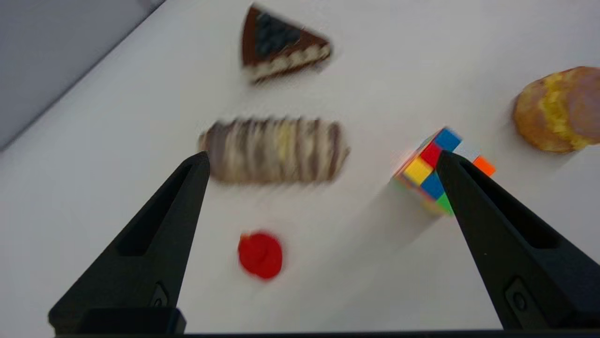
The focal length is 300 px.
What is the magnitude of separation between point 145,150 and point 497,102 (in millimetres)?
391

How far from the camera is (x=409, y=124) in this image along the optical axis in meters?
0.317

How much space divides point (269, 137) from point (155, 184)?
0.157 m

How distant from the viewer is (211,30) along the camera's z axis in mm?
358

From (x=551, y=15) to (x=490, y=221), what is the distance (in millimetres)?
345

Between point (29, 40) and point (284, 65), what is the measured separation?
26.0 centimetres

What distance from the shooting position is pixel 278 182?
330mm

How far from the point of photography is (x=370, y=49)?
0.330 meters

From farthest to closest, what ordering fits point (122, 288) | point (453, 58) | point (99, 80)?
1. point (99, 80)
2. point (453, 58)
3. point (122, 288)

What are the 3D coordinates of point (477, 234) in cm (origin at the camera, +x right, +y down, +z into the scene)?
(5.5, 2.0, 9.6)

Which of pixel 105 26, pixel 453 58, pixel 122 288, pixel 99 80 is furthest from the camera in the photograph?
pixel 99 80

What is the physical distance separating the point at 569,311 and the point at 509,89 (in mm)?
311

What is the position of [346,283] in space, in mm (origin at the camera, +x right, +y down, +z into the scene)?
(43, 113, 310)

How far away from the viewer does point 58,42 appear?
326 millimetres

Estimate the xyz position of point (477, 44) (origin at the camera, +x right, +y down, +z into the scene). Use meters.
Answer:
(0.182, -0.135, 0.315)

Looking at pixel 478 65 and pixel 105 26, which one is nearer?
pixel 478 65

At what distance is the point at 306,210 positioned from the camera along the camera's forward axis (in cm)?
32.3

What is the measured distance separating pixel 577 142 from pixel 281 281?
0.303 m

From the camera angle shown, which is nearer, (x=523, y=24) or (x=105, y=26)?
(x=523, y=24)

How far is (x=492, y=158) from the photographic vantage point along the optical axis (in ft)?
0.993

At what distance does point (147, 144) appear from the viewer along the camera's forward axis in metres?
0.354

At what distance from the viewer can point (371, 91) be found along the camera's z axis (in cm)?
32.6
